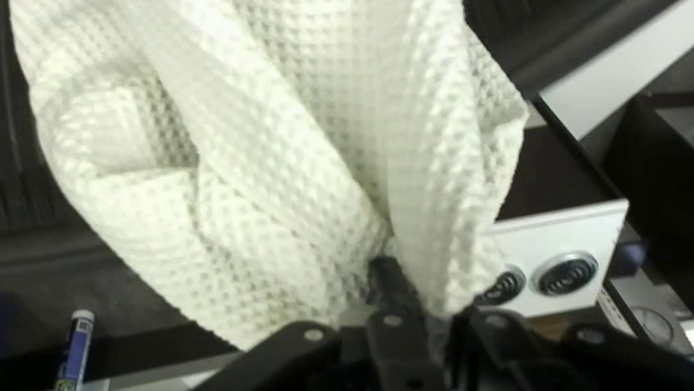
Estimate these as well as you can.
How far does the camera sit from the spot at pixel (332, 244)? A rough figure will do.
0.16 m
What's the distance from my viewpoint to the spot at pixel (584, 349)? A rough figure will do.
0.12 m
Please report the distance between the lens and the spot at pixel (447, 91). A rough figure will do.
0.15 m
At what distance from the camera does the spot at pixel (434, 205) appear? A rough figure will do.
0.15 m
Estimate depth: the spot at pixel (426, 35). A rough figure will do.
0.15 m
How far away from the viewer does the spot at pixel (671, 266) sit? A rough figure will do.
1.43 m
